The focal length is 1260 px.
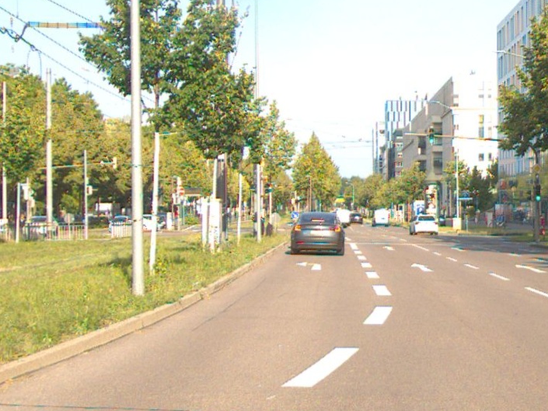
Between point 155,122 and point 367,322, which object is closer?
point 367,322

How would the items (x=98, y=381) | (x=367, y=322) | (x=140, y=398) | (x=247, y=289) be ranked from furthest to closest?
(x=247, y=289)
(x=367, y=322)
(x=98, y=381)
(x=140, y=398)

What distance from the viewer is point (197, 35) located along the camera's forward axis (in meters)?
24.0

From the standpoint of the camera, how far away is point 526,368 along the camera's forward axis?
11223mm

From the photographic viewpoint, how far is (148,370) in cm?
1132

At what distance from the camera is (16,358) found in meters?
11.5

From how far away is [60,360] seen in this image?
12.1 metres

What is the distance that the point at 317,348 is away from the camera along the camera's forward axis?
12967mm

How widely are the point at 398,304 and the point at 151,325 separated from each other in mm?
4907

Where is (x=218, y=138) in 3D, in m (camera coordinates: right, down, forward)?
(-1.56, -1.82, 36.59)

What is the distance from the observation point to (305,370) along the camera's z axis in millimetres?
11177

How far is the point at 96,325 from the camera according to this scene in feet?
46.6

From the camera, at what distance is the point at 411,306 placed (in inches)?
739

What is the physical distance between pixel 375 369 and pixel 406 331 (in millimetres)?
3602

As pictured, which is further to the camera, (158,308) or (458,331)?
(158,308)

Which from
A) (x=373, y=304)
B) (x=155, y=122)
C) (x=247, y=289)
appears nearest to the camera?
(x=373, y=304)

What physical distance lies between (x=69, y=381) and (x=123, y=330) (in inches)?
151

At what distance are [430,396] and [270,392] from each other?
122cm

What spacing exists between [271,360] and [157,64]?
1290 cm

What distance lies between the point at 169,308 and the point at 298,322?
2022 millimetres

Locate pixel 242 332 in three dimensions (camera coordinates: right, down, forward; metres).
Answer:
(-0.35, 1.39, 14.67)

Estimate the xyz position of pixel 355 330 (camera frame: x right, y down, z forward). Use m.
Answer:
(0.95, 1.40, 14.79)

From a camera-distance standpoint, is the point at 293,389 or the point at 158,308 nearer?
the point at 293,389
